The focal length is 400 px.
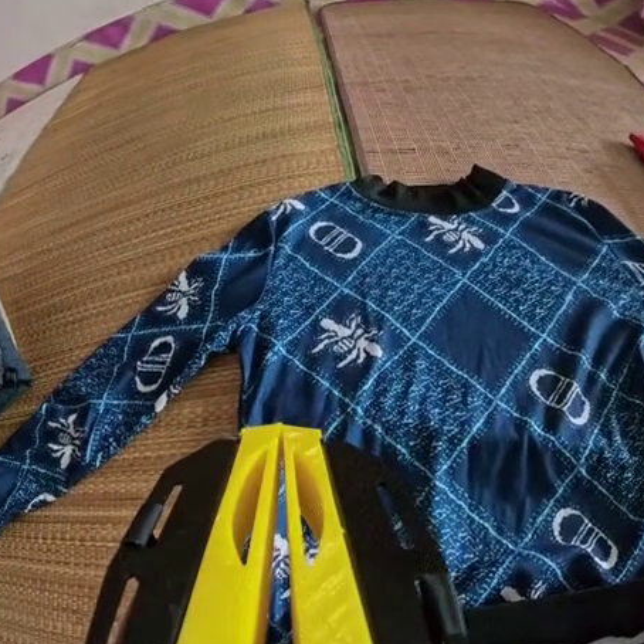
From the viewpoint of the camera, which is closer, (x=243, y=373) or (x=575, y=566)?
(x=575, y=566)

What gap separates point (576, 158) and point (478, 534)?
671 mm

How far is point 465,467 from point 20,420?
1.914 ft

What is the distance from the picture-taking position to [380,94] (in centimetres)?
79.2

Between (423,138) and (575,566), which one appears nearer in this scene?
(575,566)

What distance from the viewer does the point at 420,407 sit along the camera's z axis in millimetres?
385

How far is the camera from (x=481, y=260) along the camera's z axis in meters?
0.499

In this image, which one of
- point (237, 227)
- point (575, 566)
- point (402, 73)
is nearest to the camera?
point (575, 566)

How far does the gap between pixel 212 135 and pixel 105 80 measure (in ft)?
2.823

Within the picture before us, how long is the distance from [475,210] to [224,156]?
1.450 ft

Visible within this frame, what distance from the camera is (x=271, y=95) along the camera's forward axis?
83.1 centimetres

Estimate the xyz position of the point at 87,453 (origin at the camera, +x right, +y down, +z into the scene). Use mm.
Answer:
(-276, 142, 397)

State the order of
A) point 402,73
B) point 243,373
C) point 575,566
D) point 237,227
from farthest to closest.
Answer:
point 402,73
point 237,227
point 243,373
point 575,566

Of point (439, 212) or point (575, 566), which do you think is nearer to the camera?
point (575, 566)

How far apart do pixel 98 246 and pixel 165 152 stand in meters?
0.262

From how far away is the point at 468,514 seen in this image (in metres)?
0.332

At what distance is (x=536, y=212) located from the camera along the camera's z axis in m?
0.543

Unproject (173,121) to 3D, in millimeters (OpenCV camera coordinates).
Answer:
(-323, -480, 846)

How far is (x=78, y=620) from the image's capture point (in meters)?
0.293

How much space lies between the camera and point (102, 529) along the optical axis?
354 mm

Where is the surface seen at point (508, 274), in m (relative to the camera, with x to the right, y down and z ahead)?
(0.234, -0.068, 0.484)

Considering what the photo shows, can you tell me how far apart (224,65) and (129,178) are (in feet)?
1.685

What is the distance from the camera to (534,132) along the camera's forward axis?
0.683 meters
